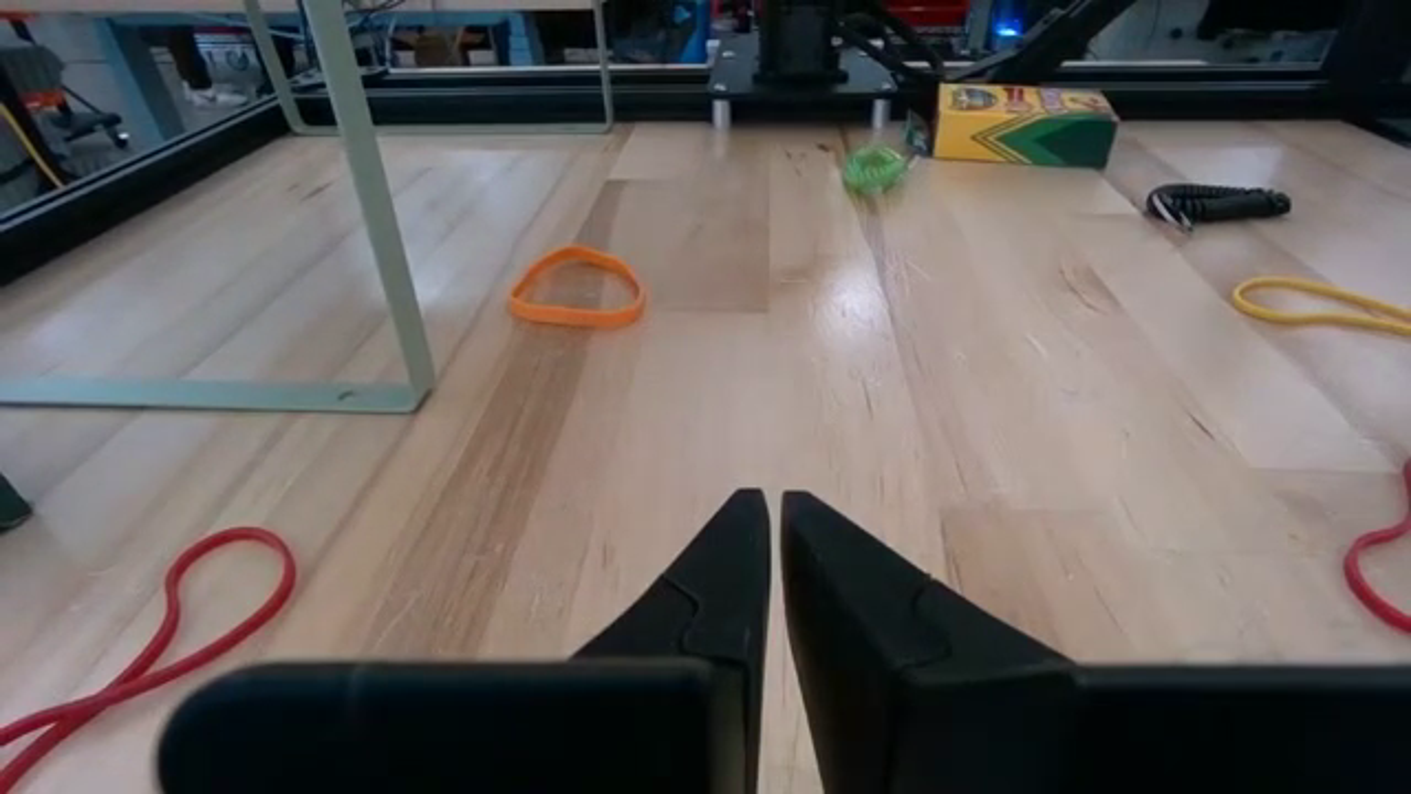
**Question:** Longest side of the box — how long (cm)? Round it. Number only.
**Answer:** 10

